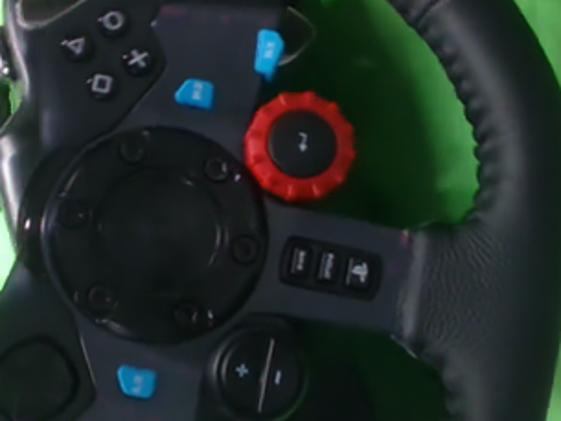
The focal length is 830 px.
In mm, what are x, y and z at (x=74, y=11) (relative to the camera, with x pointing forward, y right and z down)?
(263, -66, -63)

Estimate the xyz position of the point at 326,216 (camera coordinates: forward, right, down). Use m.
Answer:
(0.274, 0.015, 0.002)

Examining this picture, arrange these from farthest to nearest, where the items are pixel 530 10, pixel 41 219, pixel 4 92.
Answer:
1. pixel 4 92
2. pixel 530 10
3. pixel 41 219

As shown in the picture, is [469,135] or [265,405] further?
[469,135]

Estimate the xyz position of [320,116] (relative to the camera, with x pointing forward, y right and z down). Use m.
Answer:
(0.270, 0.013, -0.030)

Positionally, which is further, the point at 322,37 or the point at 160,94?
the point at 322,37

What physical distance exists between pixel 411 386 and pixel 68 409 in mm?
146

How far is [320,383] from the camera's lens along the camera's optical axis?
12.26 inches

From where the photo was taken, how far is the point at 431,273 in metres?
0.269

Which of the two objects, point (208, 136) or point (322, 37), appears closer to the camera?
point (208, 136)

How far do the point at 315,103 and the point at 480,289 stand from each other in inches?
3.10

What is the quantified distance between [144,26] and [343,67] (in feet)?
0.495

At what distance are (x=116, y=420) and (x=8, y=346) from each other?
40mm

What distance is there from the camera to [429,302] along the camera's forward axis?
268 millimetres

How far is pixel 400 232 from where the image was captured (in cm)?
27.3

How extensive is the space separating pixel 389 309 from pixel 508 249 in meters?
0.042

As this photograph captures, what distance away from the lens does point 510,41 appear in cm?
26.7

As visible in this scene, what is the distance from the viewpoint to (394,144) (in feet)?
1.279

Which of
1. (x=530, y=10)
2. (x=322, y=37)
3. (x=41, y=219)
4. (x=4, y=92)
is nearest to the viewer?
(x=41, y=219)

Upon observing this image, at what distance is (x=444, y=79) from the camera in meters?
0.372

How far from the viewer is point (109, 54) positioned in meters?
0.265

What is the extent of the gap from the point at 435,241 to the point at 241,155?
0.224 feet

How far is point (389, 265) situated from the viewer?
272mm
